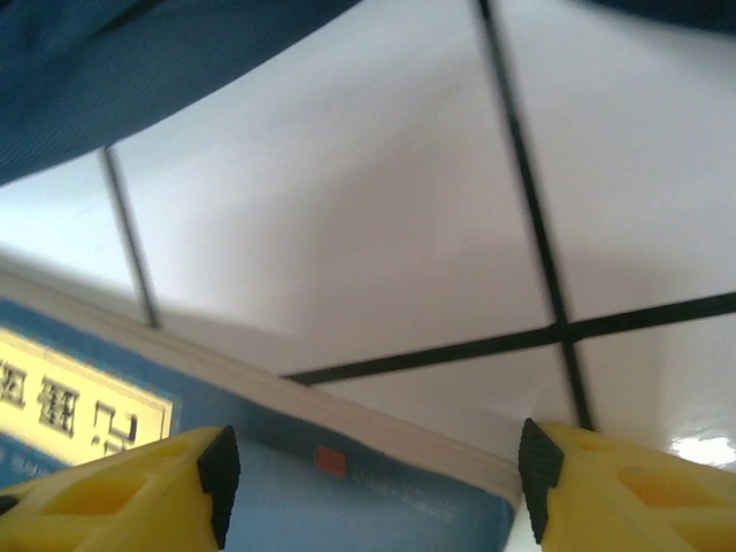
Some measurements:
Give the along-axis distance from the fingertip plane to the backpack near x=115, y=69.
~37mm
How far do I shift left or right to line up with the navy book near x=288, y=483?
left 20mm
lateral/vertical alignment correction for the backpack near x=115, y=69
left 56mm and up 70mm
